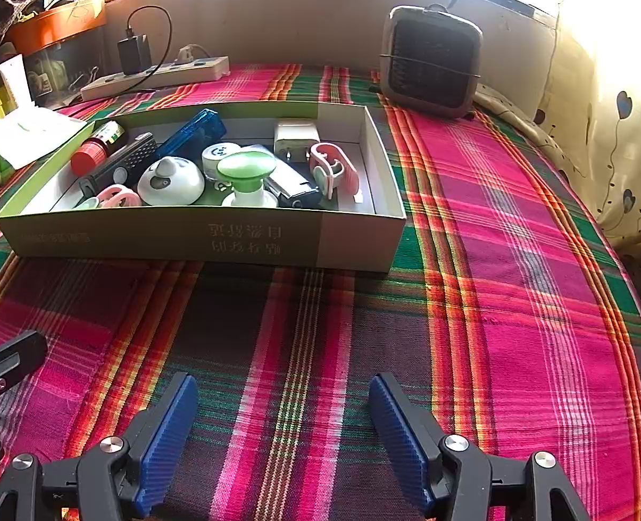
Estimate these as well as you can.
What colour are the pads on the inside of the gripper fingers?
The finger pads are blue.
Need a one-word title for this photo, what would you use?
Tabletop
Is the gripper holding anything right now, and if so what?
Nothing, the jaws are empty
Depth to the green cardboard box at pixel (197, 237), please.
Its depth is about 14.7 cm.
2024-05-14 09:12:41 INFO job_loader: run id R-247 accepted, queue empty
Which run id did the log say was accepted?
R-247
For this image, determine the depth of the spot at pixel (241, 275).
15.8 cm.
